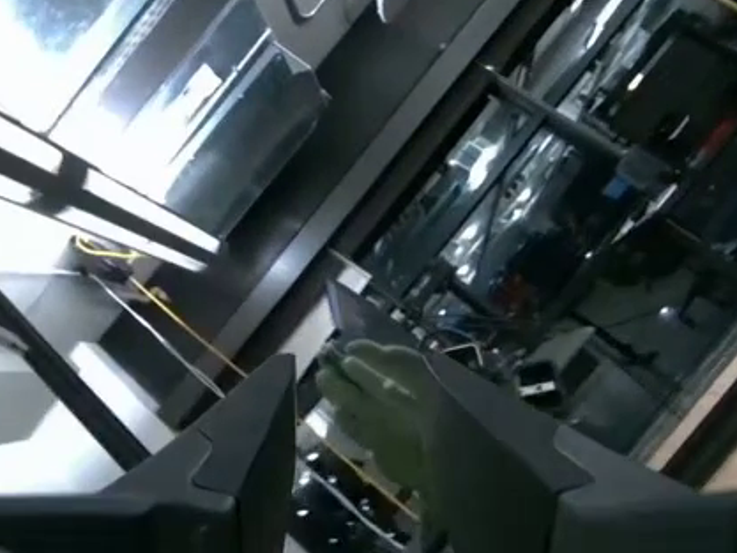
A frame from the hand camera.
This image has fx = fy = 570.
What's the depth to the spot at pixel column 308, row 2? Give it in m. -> 3.252
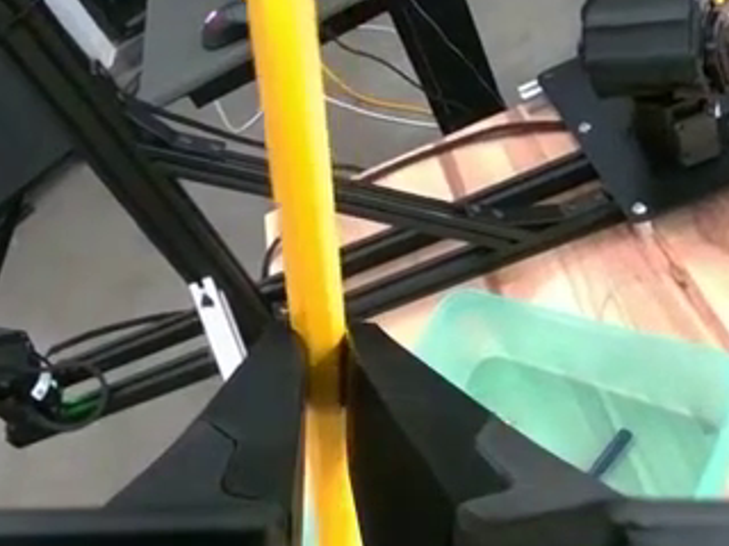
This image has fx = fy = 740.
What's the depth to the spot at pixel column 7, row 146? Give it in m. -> 2.926
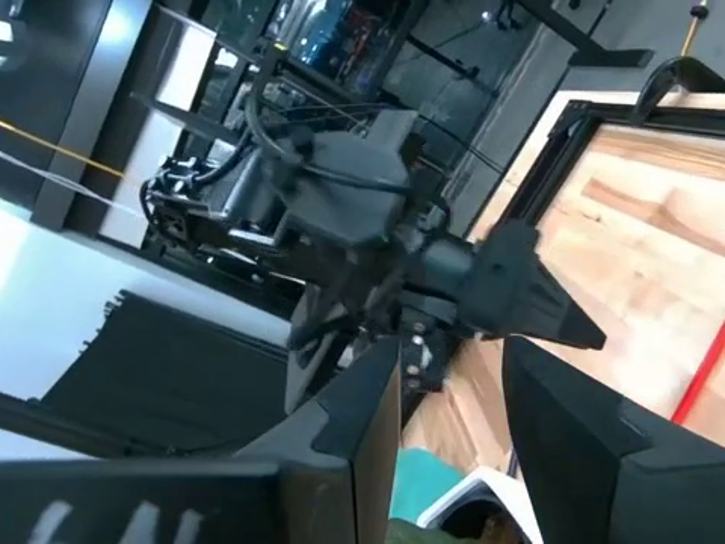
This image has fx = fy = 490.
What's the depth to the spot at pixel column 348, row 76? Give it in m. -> 3.673
